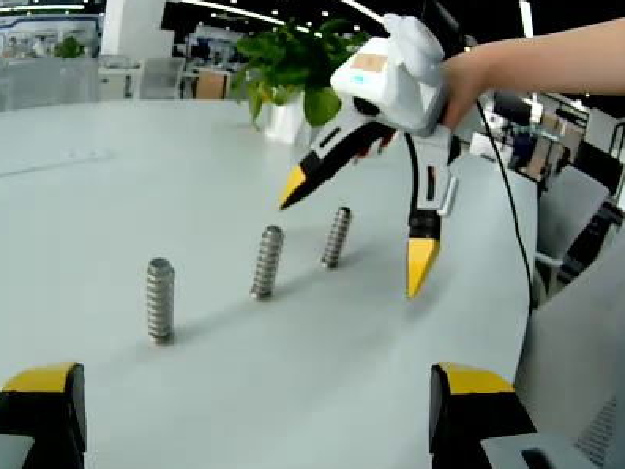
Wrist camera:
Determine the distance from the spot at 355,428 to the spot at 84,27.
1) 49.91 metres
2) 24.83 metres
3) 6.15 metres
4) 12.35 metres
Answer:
3
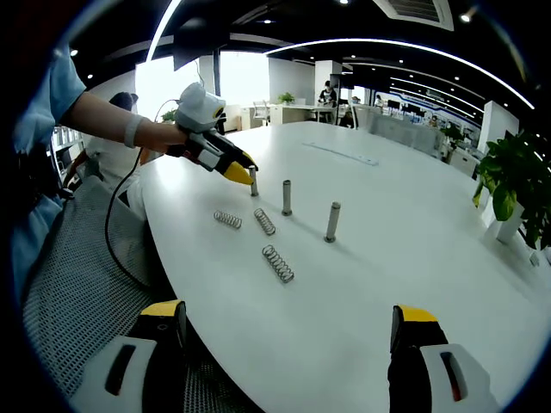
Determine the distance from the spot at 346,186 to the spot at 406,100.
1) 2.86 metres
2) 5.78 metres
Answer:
2
